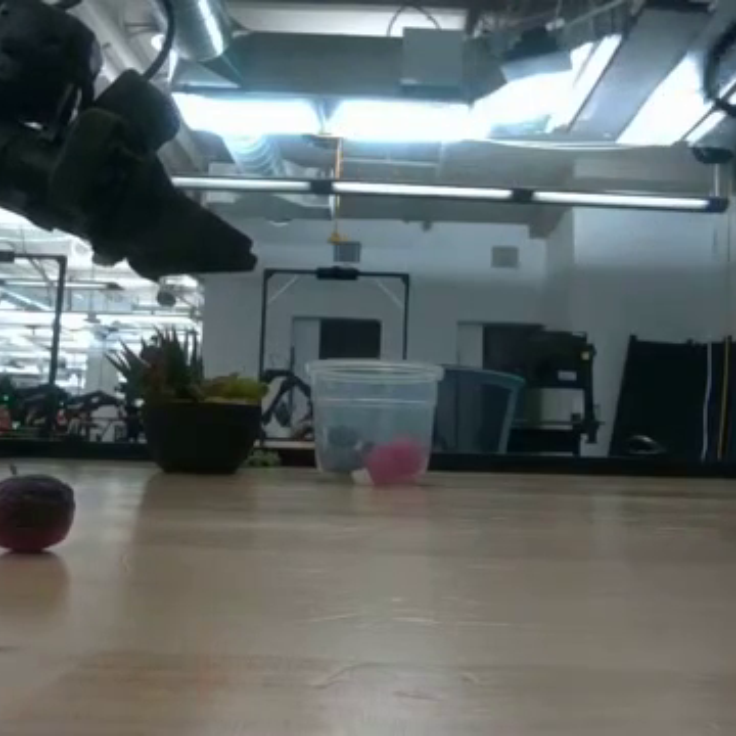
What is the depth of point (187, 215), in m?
0.41
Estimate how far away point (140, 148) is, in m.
0.45
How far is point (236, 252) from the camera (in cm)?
42.3
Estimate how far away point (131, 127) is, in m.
0.37
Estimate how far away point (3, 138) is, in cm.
40.9
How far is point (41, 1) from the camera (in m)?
0.42
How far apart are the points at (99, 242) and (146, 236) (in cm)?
5.4
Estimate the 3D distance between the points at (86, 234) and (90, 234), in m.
0.004
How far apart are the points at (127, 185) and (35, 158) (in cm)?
7.0
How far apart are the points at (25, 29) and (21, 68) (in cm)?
2.5
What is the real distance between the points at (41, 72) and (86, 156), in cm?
12.8
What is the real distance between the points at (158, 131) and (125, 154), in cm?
7.2
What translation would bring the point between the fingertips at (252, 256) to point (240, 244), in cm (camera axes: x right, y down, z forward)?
-0.3, -0.4, -2.3
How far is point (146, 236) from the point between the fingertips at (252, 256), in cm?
7.1
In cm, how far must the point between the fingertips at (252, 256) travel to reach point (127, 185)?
8.9
